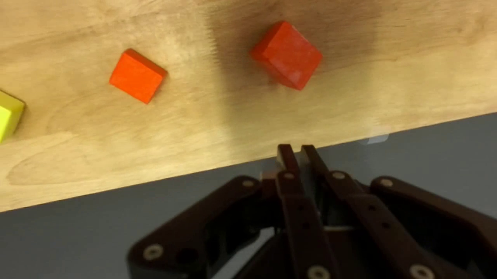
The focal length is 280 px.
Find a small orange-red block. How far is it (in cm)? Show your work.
Pixel: (137, 76)
Edge pixels: (126, 92), (147, 59)
Apparent span = √((147 - 126)² + (92 - 59)²) = 39 px
True span ≈ 3.0 cm
Distance from the camera = focal length · true span / apparent span = 280 · 3.0 / 39 = 21.5 cm
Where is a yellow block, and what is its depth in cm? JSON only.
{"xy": [11, 105], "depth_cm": 22.4}
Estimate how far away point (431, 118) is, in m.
0.27
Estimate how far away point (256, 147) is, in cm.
27.3
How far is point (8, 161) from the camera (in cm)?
26.3
